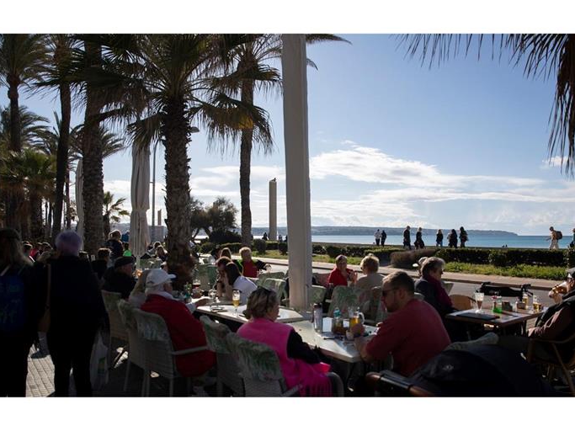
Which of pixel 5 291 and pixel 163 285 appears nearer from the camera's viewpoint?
pixel 5 291

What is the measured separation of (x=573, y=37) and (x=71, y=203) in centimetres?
4576

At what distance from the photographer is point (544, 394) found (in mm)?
2731

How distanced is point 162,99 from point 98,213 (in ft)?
18.9

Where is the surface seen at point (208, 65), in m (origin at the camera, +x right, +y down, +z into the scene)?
(-1.53, -2.91, 9.04)

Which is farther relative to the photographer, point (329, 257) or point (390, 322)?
point (329, 257)

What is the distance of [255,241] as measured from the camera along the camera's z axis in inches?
1358

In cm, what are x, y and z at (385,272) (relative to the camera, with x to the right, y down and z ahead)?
(418, 243, 2011)

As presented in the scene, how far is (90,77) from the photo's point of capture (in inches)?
313

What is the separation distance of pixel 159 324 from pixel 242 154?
52.2ft

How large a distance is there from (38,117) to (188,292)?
30086mm

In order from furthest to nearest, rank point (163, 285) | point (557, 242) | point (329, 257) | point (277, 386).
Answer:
point (329, 257) > point (557, 242) > point (163, 285) > point (277, 386)

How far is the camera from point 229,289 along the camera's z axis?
6.77 metres

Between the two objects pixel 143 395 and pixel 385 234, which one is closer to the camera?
pixel 143 395

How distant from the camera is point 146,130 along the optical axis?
9.51 metres

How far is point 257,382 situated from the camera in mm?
3274

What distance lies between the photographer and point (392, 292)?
12.0ft

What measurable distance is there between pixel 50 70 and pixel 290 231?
5817mm

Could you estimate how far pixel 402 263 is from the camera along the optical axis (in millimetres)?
21939

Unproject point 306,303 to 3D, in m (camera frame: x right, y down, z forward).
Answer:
(0.24, 1.14, 6.04)

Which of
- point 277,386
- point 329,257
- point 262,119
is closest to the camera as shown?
point 277,386

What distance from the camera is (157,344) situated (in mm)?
4172

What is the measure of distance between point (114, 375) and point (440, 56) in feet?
16.3
